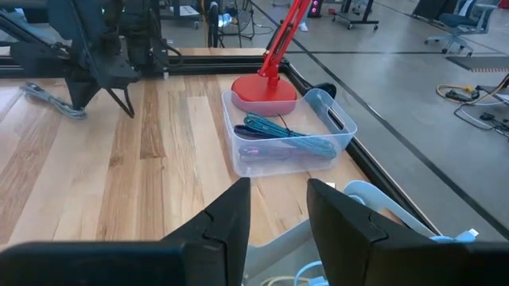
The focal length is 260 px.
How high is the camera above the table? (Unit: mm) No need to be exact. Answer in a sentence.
It's 292 mm up.
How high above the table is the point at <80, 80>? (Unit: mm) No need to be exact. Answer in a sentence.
Its height is 72 mm.
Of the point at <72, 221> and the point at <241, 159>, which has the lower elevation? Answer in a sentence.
The point at <72, 221> is lower.
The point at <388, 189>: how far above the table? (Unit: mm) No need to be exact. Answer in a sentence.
Its height is 18 mm.
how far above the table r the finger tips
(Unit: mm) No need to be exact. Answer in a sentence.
The tips are 210 mm up.
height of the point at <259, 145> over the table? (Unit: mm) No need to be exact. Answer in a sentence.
Its height is 69 mm.
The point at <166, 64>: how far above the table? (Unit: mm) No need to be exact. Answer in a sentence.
Its height is 24 mm.
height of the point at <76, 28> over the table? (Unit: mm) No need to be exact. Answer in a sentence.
Its height is 165 mm.
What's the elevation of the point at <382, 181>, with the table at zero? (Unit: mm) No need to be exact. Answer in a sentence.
It's 18 mm up.
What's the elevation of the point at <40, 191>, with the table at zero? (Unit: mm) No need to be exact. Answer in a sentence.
It's 0 mm up.
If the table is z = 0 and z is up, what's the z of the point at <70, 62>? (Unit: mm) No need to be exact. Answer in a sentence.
Its height is 99 mm.
